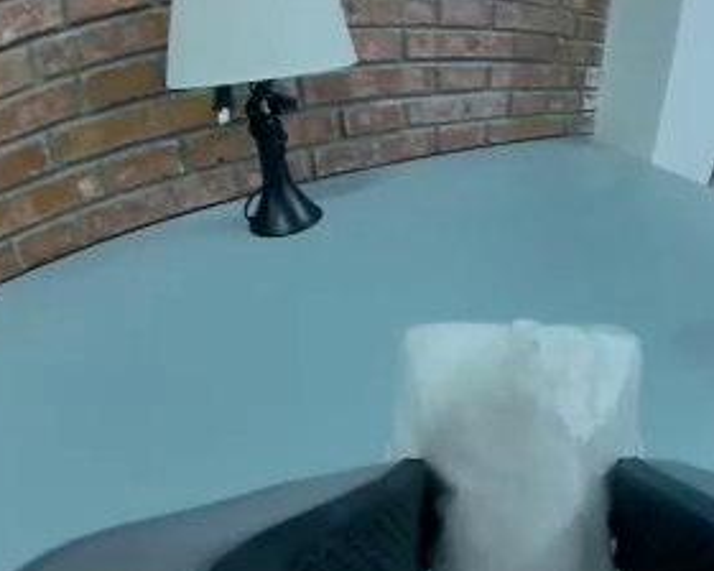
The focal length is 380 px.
[request] So how far away from us is the white tissues @ (518, 411) in this picture, in mm? Roughly is fine.
[reply] 88
[request] What's the depth of the surface at (218, 393) in this frame, in mm? Roughly is fine.
[reply] 327
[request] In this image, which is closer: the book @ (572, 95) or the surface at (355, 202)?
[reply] not found
